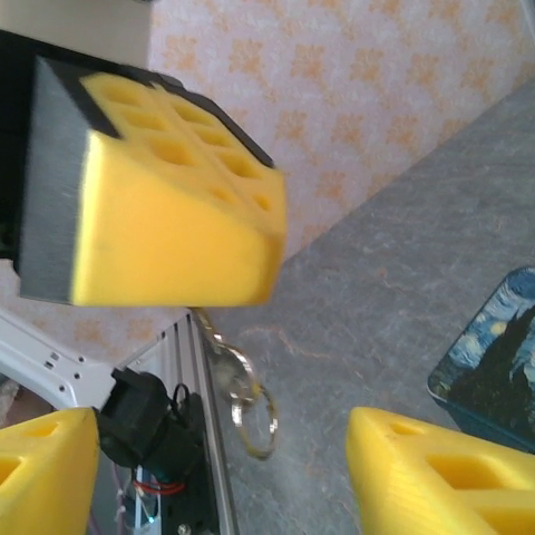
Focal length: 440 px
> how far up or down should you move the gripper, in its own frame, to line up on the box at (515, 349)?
Down 10.7 cm.
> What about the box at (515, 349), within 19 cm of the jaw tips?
No.
